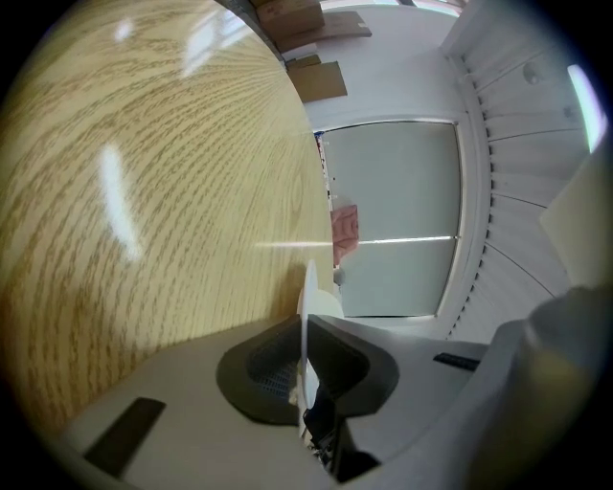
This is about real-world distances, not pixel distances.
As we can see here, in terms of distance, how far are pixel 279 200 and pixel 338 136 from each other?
2.182 meters

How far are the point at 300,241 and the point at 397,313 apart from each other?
318.5 centimetres

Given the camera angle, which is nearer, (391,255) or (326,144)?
(326,144)

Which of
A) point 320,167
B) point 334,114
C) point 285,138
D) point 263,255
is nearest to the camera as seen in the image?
point 263,255

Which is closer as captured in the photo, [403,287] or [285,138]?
[285,138]

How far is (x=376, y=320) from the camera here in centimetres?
253.4

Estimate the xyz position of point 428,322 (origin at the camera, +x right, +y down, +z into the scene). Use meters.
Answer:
(2.490, 1.555, 2.148)

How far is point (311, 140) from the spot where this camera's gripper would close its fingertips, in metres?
0.305

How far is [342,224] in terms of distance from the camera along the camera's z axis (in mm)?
1912

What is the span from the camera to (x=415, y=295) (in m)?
2.166

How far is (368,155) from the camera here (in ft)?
5.484

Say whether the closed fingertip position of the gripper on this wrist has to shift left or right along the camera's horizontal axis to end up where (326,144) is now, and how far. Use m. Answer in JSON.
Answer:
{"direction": "right", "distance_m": 0.302}

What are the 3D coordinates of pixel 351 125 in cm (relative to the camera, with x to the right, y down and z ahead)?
(64.1, -161.8, 158.0)

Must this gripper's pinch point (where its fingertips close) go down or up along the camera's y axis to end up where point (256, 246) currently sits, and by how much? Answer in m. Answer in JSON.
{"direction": "up", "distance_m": 0.053}

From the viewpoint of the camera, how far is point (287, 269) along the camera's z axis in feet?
0.453

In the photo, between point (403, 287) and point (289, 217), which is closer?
point (289, 217)

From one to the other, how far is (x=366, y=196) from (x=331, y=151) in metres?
0.787

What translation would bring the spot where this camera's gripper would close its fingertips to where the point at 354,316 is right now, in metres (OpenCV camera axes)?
(1.038, 1.402, 2.586)

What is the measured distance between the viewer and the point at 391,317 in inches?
97.24

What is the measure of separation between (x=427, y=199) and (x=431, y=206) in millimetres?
118

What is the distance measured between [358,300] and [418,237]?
1.497 meters

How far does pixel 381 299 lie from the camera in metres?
2.387

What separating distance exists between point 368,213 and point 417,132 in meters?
1.372

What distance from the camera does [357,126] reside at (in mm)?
1567

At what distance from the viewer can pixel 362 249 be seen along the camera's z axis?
7.100 ft

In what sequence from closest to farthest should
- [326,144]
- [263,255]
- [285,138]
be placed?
1. [263,255]
2. [285,138]
3. [326,144]

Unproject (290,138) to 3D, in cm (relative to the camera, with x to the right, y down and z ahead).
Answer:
(-1.6, -13.1, 15.3)
